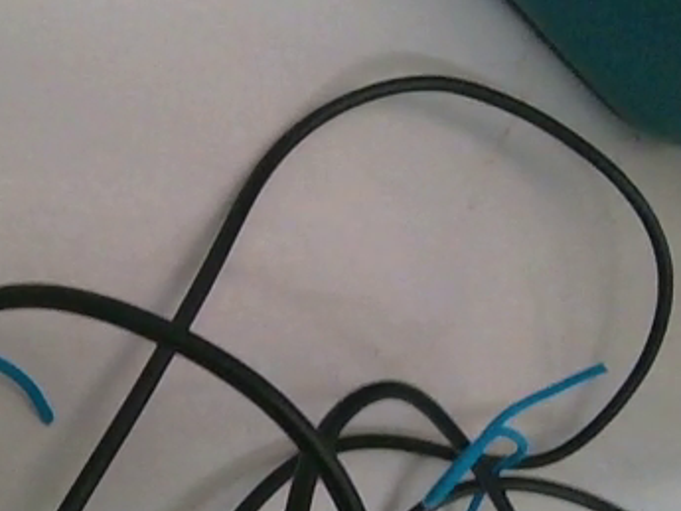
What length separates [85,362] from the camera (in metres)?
0.120

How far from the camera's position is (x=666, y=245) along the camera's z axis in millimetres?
204

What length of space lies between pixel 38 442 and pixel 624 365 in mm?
147

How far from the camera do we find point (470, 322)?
0.564 ft

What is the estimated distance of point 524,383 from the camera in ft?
0.591

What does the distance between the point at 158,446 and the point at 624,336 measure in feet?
0.421

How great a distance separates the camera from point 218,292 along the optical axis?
0.446 feet

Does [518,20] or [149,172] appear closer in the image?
[149,172]

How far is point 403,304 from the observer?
0.529ft

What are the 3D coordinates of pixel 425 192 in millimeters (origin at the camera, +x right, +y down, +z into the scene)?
(17, -13, 168)

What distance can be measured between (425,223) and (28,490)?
0.095 metres

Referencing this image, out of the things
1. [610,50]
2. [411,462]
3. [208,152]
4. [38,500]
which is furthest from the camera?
[610,50]

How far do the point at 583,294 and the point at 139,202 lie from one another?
0.377ft

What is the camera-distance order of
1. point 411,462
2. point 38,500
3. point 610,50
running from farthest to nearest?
point 610,50, point 411,462, point 38,500

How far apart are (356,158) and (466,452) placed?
0.212ft

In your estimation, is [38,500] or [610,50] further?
[610,50]

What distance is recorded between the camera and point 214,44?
0.141 meters

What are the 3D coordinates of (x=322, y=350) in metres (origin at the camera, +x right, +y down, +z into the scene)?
(-0.004, 0.018, 0.148)

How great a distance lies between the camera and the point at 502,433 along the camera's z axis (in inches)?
6.77

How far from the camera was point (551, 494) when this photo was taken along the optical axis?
7.04 inches

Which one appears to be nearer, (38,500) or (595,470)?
(38,500)

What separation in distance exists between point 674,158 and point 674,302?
3.9 centimetres

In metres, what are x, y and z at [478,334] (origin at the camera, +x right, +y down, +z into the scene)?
(0.030, 0.017, 0.173)
